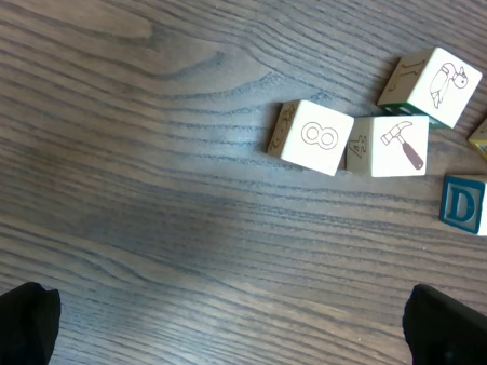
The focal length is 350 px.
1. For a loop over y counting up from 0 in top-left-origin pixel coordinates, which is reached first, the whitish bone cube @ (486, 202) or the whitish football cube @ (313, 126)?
the whitish football cube
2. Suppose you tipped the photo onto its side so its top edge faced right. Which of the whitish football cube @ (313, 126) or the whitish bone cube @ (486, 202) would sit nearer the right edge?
the whitish football cube
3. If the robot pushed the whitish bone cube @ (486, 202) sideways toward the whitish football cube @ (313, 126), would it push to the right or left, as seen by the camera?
left
